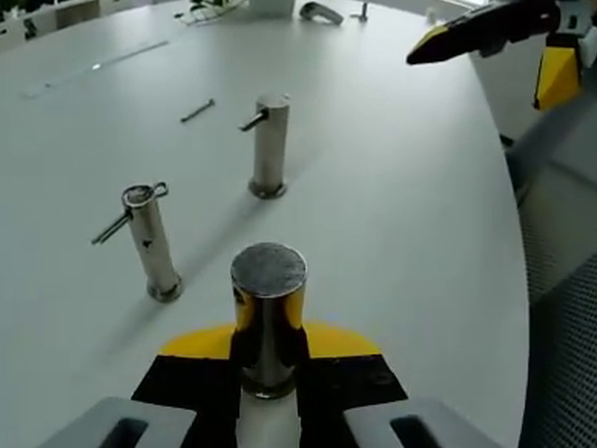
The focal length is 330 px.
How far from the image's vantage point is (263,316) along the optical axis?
84 mm

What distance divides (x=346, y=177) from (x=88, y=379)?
0.212 metres

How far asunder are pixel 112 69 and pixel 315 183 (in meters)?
0.378

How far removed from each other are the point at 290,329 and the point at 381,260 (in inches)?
4.31

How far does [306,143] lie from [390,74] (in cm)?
28.3

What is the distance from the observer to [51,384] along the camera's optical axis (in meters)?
0.104

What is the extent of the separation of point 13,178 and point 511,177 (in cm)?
49.2

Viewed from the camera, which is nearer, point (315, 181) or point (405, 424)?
point (405, 424)

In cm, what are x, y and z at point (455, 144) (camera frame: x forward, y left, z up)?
(30.9, -16.7, 7.8)

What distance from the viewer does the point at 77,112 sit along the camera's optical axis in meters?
0.280

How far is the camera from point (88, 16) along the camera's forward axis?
2.205 m

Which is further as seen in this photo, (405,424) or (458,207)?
(458,207)

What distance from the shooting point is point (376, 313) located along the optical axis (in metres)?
0.162

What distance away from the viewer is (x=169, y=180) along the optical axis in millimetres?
218

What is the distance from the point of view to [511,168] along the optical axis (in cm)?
30.7

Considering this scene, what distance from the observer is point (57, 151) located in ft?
0.747

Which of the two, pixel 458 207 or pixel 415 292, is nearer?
pixel 415 292

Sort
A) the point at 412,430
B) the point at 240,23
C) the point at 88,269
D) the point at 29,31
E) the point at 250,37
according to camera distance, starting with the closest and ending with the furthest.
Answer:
the point at 412,430 < the point at 88,269 < the point at 250,37 < the point at 240,23 < the point at 29,31

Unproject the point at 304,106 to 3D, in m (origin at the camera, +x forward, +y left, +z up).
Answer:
(0.327, -0.008, 0.123)

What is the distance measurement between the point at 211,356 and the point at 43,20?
15.570 ft

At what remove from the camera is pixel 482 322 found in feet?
0.526

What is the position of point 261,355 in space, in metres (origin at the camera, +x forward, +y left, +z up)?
(0.098, 0.011, -0.042)

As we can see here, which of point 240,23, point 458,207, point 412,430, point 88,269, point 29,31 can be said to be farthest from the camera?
point 29,31
